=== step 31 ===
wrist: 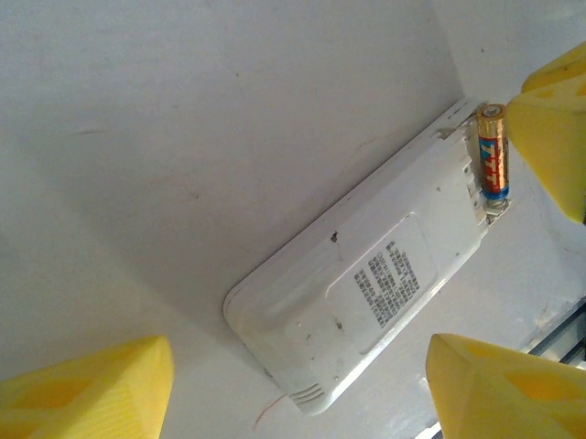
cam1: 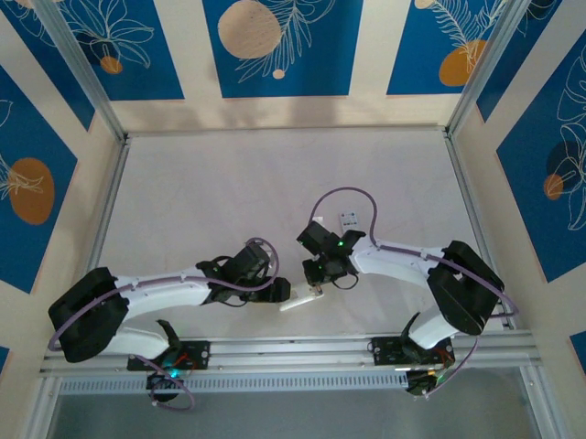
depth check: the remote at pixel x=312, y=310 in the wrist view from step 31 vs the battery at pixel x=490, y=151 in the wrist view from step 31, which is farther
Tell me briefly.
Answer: That would be the battery.
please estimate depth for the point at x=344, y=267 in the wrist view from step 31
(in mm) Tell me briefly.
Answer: Its depth is about 107 mm.
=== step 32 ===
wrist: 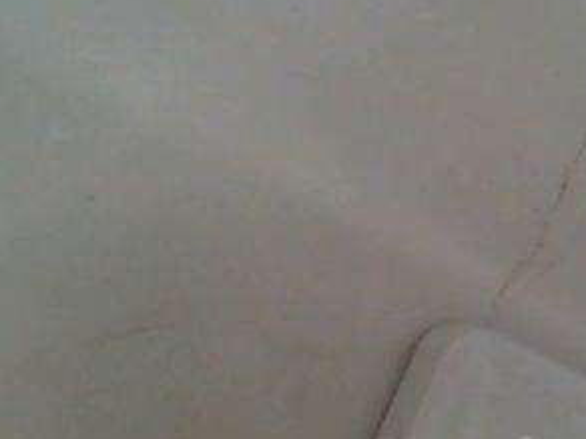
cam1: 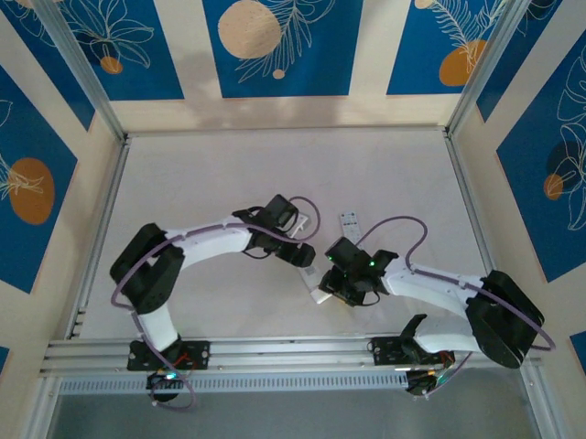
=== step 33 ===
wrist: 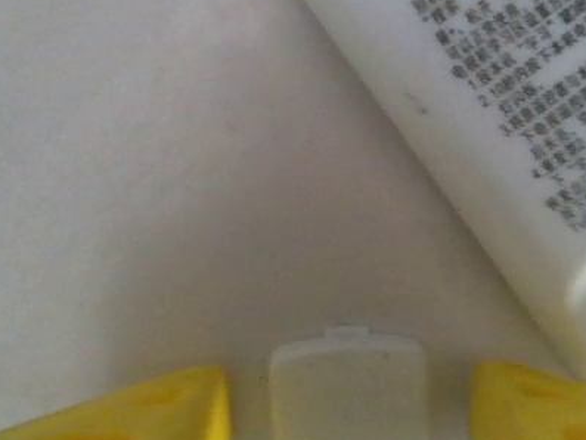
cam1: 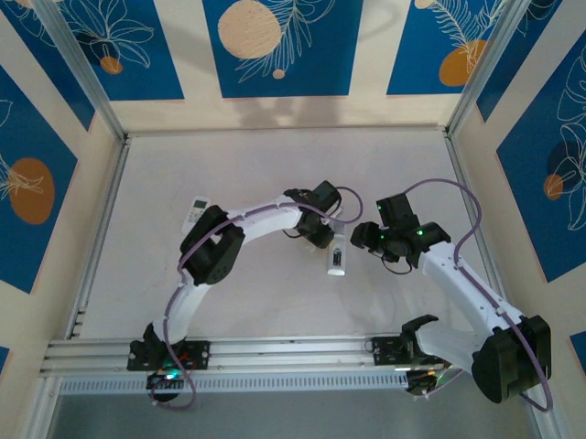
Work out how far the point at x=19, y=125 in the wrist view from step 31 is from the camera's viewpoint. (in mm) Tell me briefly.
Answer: Maybe 76 mm.
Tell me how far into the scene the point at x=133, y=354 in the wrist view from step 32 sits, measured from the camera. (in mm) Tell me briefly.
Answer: 129 mm or so.
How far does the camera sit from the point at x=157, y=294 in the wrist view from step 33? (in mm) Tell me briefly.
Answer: Roughly 92 mm from the viewpoint.
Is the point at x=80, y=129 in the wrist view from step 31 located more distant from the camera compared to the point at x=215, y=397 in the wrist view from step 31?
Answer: No
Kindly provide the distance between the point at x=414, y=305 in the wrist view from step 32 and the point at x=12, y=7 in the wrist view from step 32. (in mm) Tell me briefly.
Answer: It's about 78 mm.
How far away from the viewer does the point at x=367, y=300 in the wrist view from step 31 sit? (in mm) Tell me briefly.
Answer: Maybe 114 mm.
